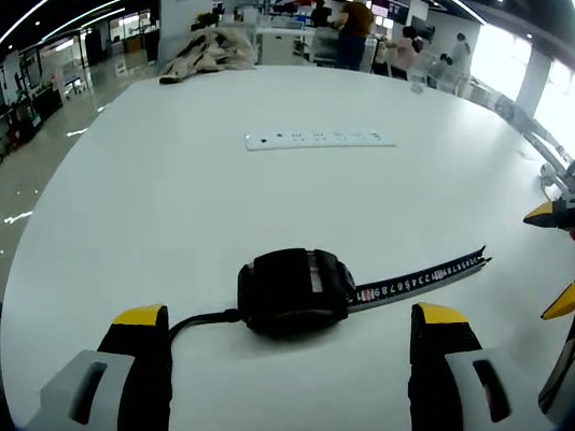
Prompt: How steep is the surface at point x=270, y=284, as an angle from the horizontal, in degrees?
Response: 30

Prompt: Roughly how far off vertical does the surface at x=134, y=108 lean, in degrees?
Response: 90

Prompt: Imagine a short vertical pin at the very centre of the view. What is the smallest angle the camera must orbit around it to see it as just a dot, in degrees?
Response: 40

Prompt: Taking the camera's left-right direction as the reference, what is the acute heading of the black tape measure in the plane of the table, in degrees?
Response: 7

